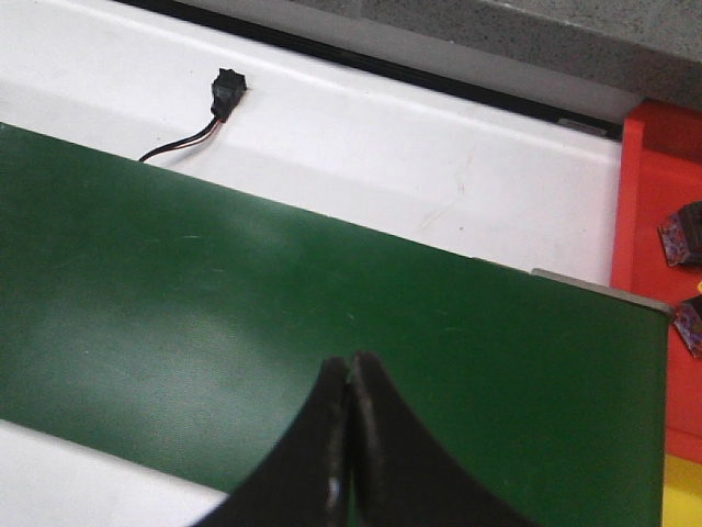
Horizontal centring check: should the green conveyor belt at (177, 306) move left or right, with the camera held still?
right
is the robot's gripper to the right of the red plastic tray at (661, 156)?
no
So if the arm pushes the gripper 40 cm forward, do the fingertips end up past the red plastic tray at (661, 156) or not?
yes
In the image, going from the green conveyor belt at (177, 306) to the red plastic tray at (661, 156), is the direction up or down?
up
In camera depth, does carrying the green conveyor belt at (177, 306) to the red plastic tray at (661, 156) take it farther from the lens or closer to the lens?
farther
